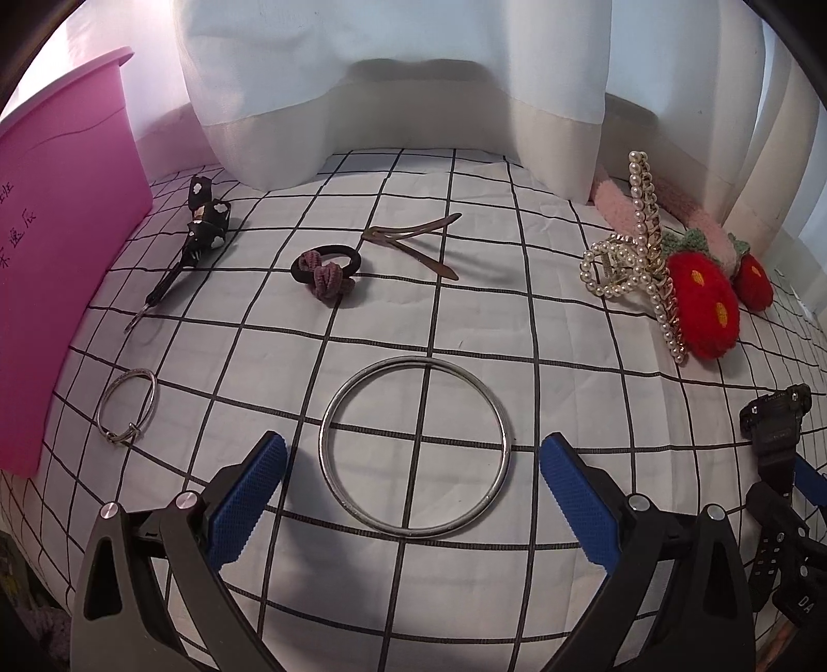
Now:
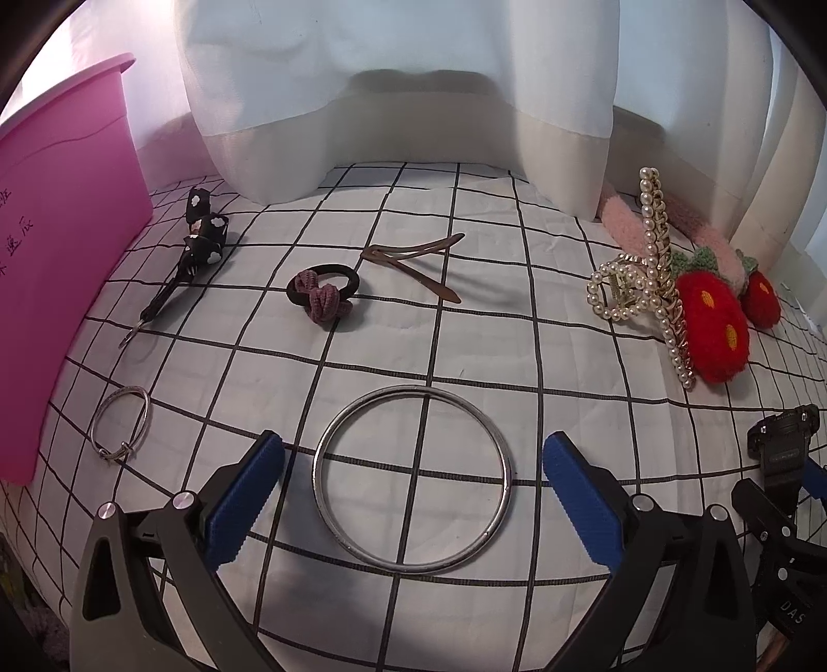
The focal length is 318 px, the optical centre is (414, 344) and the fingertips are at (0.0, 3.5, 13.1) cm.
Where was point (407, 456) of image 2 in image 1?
[410, 423]
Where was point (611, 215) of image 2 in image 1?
[603, 198]
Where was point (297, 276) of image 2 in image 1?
[301, 256]
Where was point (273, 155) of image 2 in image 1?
[274, 143]
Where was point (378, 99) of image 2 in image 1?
[377, 87]
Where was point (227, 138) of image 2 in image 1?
[228, 127]
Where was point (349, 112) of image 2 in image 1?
[348, 100]
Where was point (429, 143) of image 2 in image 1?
[426, 130]
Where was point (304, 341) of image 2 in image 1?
[308, 318]
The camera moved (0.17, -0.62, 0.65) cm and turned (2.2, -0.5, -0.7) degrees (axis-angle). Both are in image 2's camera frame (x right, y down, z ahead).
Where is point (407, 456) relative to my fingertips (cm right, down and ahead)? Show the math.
Same point in image 1: (410, 423)
Lens distortion: too large to triangulate
Estimated depth ≈ 11.2 cm
Right of the camera ≈ -0.2 cm
Down from the camera ≈ 4.1 cm
From the fingertips = (right, down, depth) − fingertips = (-0.2, 4.1, 11.2) − (0.0, 3.5, 13.1) = (-0.2, 0.6, -1.9) cm
Between the fingers? yes
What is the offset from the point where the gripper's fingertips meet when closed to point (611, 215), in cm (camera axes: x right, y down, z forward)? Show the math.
Same point in image 1: (603, 198)
Lens distortion: too large to triangulate
Estimated depth ≈ 18.4 cm
Right of the camera ≈ 14.3 cm
Down from the camera ≈ -9.3 cm
From the fingertips = (right, down, depth) − fingertips = (14.3, -9.3, 18.4) − (0.0, 3.5, 13.1) = (14.3, -12.8, 5.3) cm
Between the fingers? no
